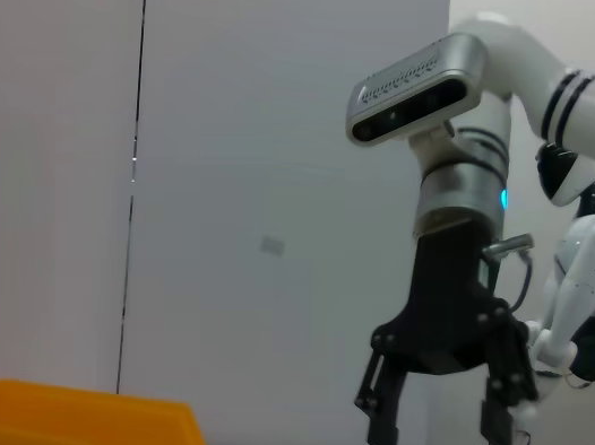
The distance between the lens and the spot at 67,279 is 31 in.
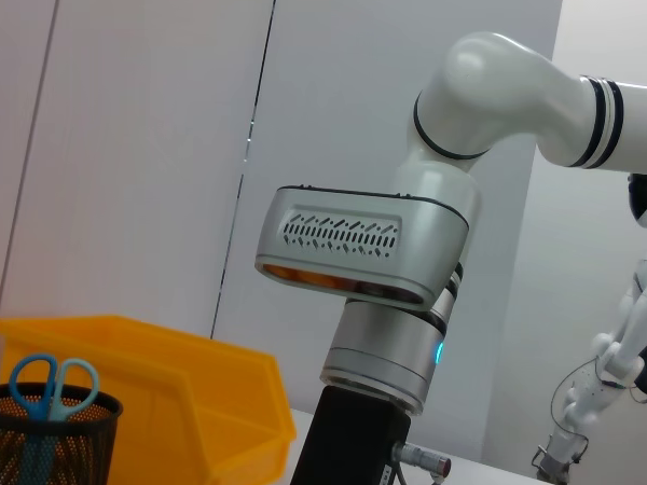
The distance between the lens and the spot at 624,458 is 93 in.
